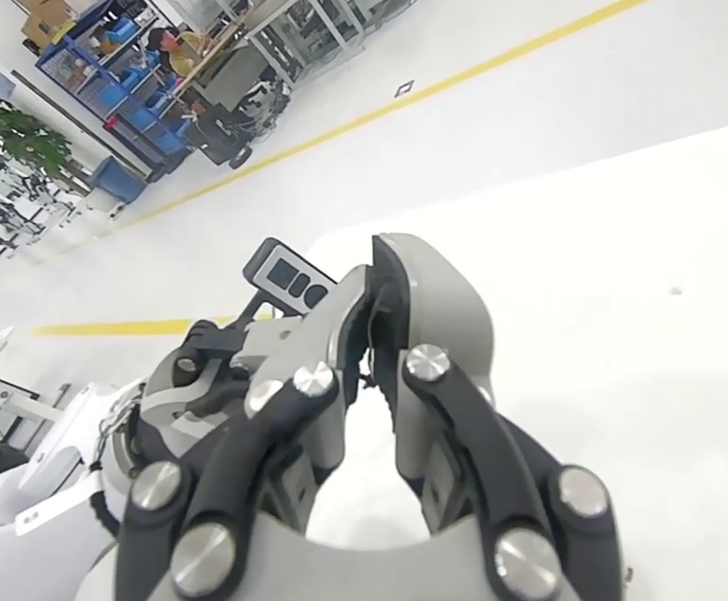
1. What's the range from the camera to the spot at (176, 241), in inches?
135 in.
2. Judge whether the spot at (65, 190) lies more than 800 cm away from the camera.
No.
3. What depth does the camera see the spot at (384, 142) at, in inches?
90 in.
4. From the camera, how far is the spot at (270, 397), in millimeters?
88 mm.
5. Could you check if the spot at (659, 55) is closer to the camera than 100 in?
Yes.
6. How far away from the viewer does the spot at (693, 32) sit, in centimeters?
138 cm.
